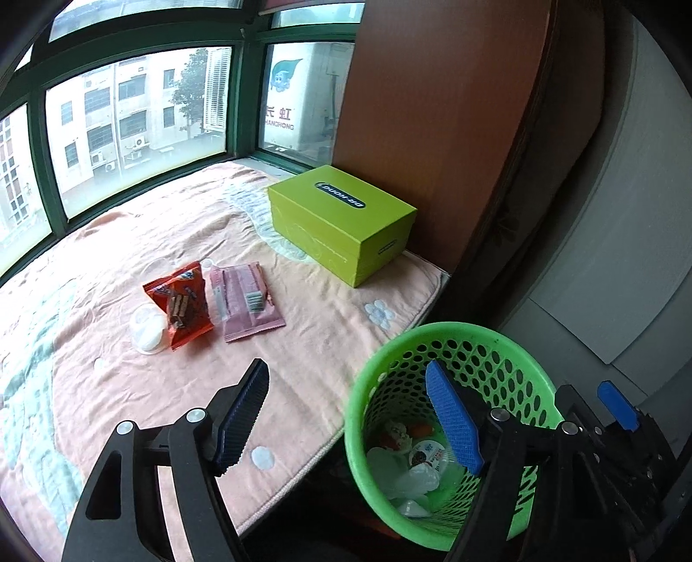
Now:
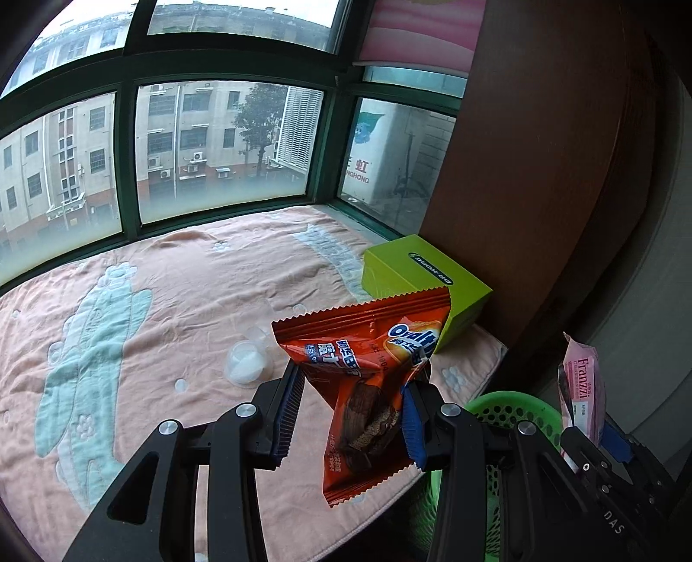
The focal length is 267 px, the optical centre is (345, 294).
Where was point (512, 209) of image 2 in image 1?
[428, 118]
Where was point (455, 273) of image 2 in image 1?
[369, 196]
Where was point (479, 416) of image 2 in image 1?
[415, 355]
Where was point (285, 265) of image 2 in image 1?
[196, 223]
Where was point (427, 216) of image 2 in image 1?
[337, 144]
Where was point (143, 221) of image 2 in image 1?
[69, 217]
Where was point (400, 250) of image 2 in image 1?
[307, 183]
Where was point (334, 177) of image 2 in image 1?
[253, 128]
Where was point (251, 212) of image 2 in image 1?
[170, 180]
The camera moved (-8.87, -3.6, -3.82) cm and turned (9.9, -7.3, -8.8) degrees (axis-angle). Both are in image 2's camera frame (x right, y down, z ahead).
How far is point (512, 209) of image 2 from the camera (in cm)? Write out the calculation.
Same point in image 1: (428, 118)
Lens distortion: too large to triangulate
Depth ≈ 38.3 cm
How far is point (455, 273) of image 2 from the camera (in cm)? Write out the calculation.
Same point in image 1: (369, 196)
Lens distortion: too large to triangulate
Depth ≈ 45.0 cm
